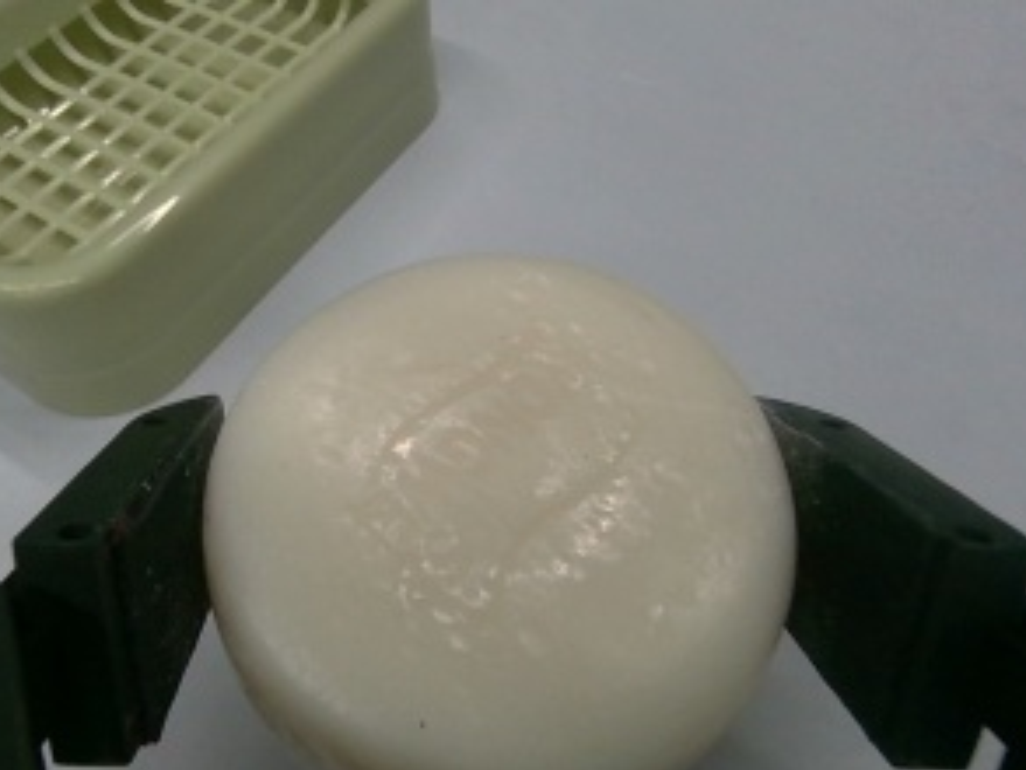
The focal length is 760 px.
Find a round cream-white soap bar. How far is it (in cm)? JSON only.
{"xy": [498, 540], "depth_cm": 7.1}
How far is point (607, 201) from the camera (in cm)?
16.9
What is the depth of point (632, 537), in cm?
7.1
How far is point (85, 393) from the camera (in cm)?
13.8
